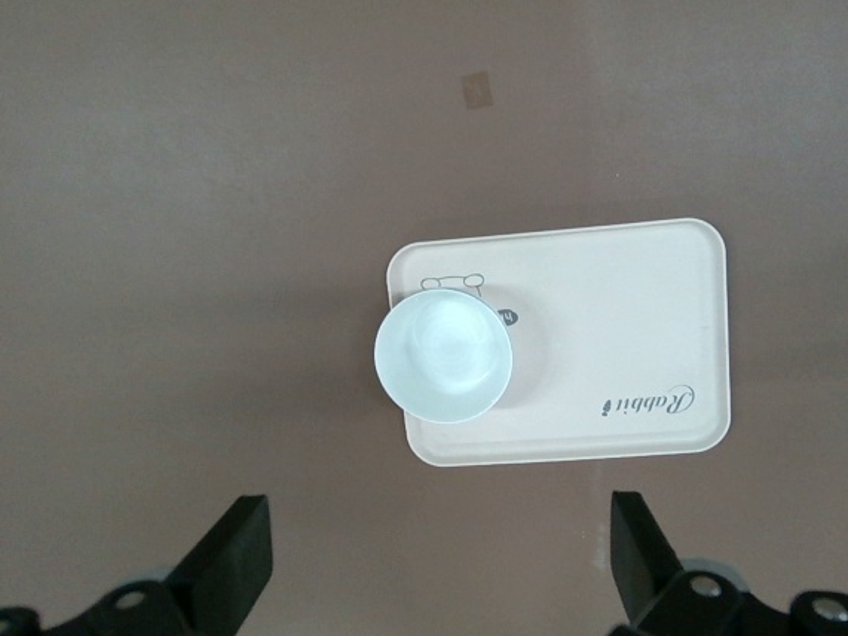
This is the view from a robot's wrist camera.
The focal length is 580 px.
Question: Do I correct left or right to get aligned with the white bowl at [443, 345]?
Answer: left

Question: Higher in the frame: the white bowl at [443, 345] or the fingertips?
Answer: the white bowl at [443, 345]

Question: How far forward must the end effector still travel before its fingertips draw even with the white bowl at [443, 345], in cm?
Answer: 37.1

